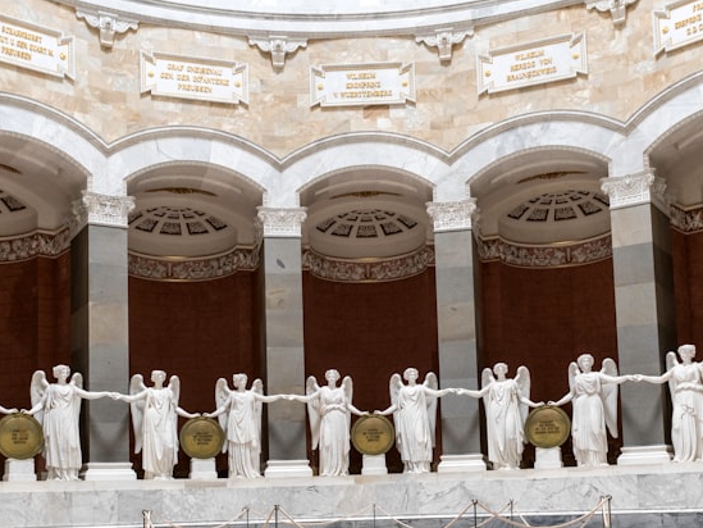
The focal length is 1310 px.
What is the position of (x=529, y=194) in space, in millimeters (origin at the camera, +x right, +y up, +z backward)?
(3179, 1248, -23316)

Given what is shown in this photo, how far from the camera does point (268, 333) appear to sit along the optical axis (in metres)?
20.3

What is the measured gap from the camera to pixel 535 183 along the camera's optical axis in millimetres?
22906

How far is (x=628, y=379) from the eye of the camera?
61.6 feet

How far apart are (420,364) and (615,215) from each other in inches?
233

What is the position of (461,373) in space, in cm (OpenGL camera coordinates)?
(168, -167, -1999)

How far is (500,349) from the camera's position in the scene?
23.6 metres

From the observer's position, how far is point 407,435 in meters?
19.3

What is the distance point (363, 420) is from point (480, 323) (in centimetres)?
245

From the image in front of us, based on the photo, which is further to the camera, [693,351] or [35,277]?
[35,277]

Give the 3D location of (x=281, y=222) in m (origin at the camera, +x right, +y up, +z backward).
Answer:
(-1.12, 0.66, -20.76)

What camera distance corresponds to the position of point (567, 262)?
2418cm

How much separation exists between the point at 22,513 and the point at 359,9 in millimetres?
9851

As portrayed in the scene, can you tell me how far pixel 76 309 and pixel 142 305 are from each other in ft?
13.1

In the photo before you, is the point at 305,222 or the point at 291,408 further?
the point at 305,222

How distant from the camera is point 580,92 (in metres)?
20.2

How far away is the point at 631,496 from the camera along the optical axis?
1743cm

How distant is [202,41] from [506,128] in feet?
16.7

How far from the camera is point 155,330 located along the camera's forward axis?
78.5ft

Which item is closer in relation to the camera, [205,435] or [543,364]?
[205,435]

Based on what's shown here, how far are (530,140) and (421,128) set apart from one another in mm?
1823
